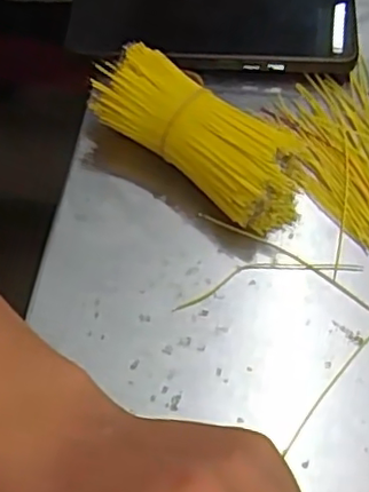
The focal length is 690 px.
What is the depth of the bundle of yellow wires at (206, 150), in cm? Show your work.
Opposite edges: (91, 81), (296, 217)
True size ≈ 12.2 cm
Size in pixels = √((296 - 91)² + (217 - 81)²) = 246 px
Distance = focal length × true size / size in pixels = 690 × 12.2 / 246 = 34.2 cm
